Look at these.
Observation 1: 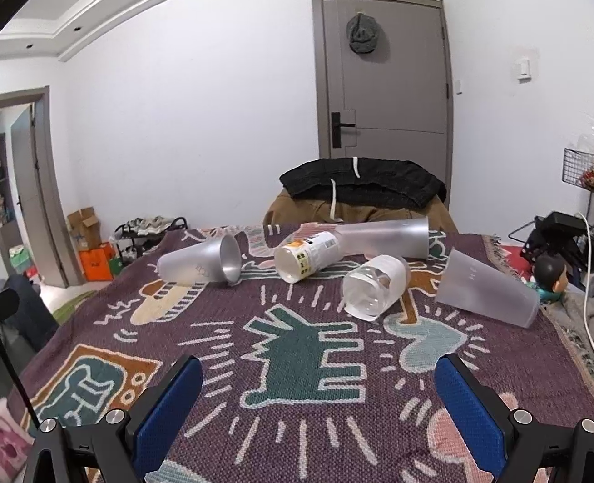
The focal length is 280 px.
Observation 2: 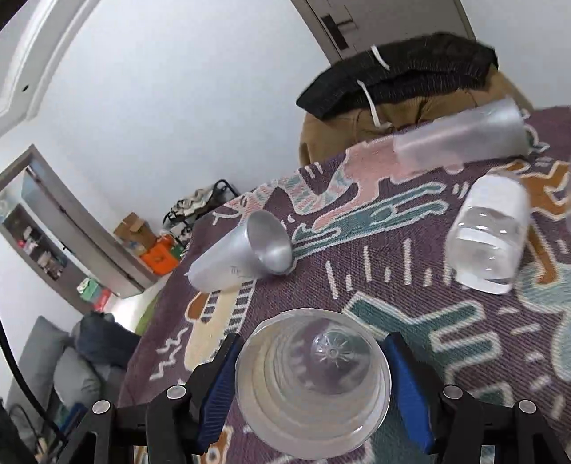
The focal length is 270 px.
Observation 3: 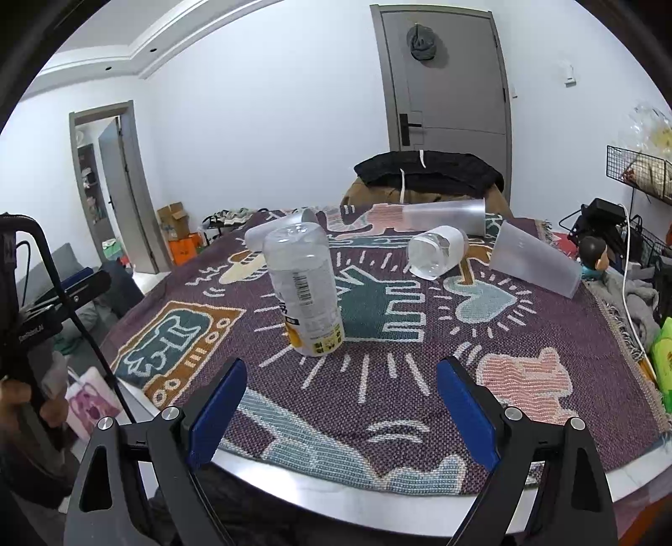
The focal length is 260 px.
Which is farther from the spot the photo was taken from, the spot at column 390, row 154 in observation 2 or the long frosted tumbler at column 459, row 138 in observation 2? The spot at column 390, row 154 in observation 2
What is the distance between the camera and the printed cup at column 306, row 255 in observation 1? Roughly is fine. About 444 millimeters
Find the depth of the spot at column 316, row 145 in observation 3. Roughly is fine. About 1675 millimeters
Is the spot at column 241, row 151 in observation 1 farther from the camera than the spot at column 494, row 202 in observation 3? Yes
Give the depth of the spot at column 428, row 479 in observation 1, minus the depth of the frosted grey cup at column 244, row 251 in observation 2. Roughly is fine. -170 millimeters
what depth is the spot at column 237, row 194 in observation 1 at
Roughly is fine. About 1911 millimeters
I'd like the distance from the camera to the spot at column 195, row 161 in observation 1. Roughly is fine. About 1859 millimeters
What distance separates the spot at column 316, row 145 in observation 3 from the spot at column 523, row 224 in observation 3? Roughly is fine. About 1608 millimeters
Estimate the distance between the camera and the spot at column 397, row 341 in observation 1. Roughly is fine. About 305 millimeters
